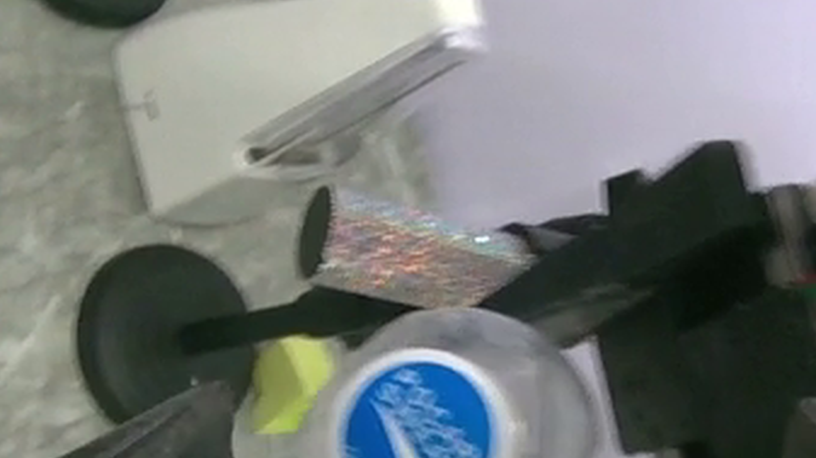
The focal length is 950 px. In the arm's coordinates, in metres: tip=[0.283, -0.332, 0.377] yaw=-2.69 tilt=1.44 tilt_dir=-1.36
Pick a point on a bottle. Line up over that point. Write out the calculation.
Bottle: pixel (449, 437)
Spot straight below the gripper: (494, 414)
Error right in the picture ≈ -0.004 m
Error up in the picture ≈ -0.004 m
Picture right, in the arm's axes = (cos(yaw), sin(yaw)) = (cos(-2.69), sin(-2.69)) = (-0.900, -0.436)
Picture up, in the arm's axes = (-sin(yaw), cos(yaw)) = (0.436, -0.900)
Move = error right · picture right + error up · picture up = -0.004 · (-0.900, -0.436) + (-0.004) · (0.436, -0.900) = (0.002, 0.005) m
Target = tip + move = (0.283, -0.332) + (0.002, 0.005) = (0.285, -0.327) m
Length of the move = √(0.002² + 0.005²) = 0.005 m
Lined up before moving (within 0.02 m)? 0.005 < 0.02, so yes
